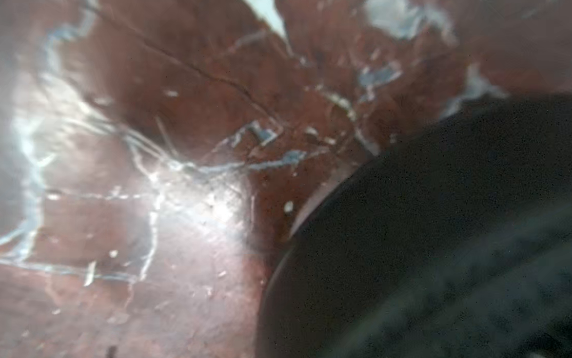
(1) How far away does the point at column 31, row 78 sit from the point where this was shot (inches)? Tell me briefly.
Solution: 2.5 inches.
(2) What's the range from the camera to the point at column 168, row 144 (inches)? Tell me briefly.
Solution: 3.0 inches, roughly.
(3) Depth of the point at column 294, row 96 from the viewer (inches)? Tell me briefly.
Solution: It's about 3.1 inches away.
